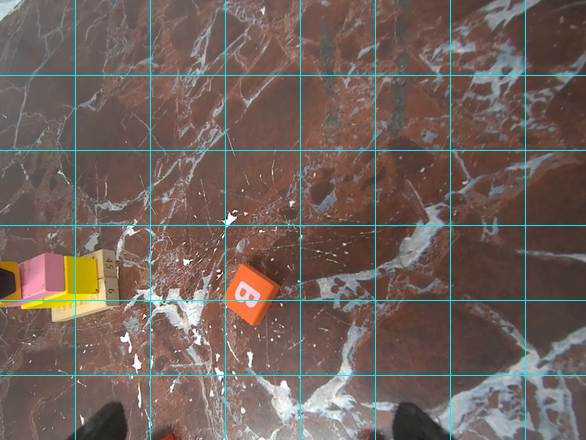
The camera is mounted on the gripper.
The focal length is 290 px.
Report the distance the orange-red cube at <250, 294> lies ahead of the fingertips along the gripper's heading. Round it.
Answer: It's 0.10 m.
